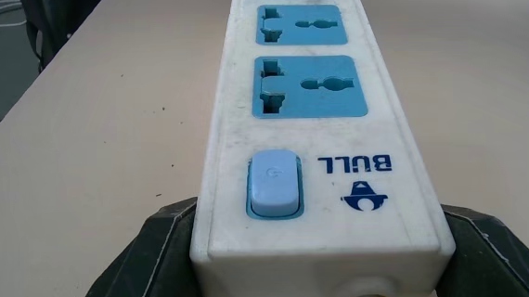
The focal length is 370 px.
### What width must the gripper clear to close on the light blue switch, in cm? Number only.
1.1

